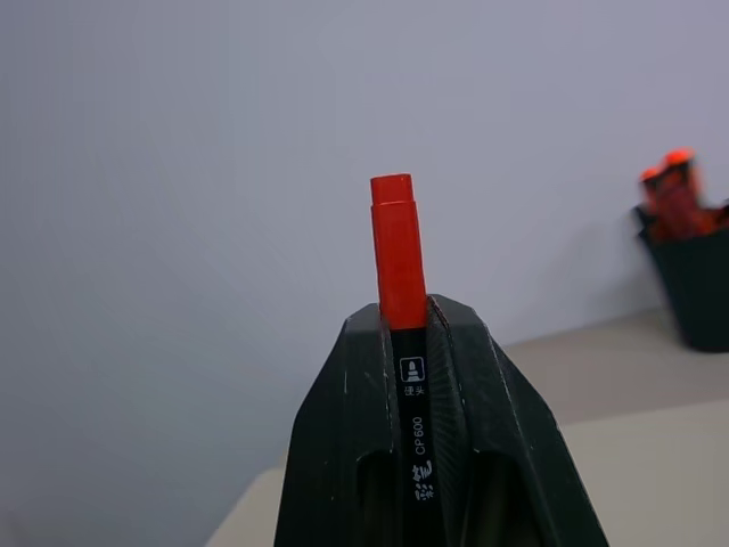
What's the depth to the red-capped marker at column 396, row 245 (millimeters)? 96 millimeters.
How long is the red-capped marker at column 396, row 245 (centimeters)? 3 centimeters.
